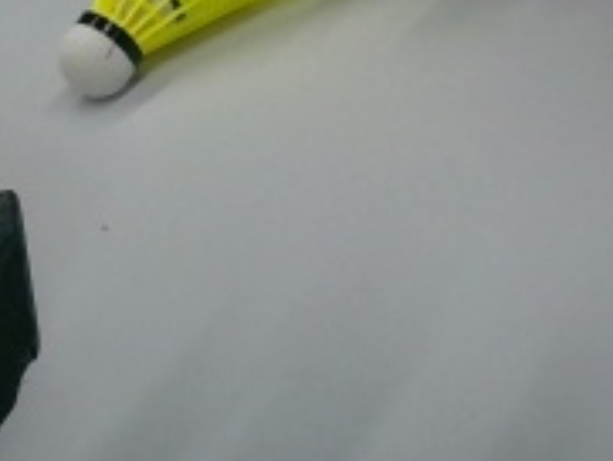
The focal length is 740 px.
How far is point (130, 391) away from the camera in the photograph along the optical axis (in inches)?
6.85

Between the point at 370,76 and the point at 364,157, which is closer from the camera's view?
the point at 364,157

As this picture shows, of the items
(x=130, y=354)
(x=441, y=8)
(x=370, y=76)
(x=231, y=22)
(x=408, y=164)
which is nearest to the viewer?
(x=130, y=354)

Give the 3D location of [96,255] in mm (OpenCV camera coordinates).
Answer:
(-61, 7, 212)

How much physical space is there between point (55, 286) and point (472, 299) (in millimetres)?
114

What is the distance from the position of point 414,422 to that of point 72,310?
98mm

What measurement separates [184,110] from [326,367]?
12.6 centimetres

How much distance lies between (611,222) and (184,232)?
0.379 feet

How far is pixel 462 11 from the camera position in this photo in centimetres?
27.7

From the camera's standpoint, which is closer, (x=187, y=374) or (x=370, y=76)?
(x=187, y=374)

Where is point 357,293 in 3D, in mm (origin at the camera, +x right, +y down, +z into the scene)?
(13, 16, 185)

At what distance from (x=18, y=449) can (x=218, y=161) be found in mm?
107

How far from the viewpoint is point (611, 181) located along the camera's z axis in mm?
199

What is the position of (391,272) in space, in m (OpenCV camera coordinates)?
(0.021, 0.011, 0.188)

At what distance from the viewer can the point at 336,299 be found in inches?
7.27

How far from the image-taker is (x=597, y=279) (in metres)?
0.176

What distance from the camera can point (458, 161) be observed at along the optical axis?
0.708 ft

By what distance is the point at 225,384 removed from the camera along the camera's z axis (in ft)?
0.561

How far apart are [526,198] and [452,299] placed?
4.1 centimetres

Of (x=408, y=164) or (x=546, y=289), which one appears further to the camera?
(x=408, y=164)

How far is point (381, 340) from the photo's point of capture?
0.567 feet

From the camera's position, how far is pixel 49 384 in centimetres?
18.0

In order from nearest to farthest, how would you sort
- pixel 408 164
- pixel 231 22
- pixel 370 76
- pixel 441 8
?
pixel 408 164 → pixel 370 76 → pixel 441 8 → pixel 231 22
